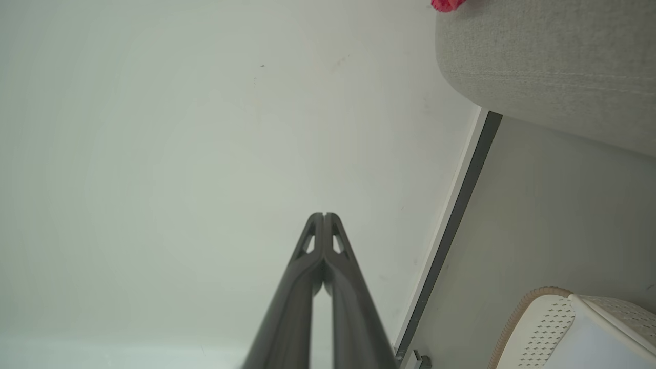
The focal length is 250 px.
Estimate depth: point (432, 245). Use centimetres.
about 81.5 cm

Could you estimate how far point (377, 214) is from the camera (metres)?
about 0.747 m

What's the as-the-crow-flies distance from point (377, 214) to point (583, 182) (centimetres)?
about 45.1 cm

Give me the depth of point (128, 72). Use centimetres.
about 52.7 cm

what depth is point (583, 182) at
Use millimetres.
about 434 mm

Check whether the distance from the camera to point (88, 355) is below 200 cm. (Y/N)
Y

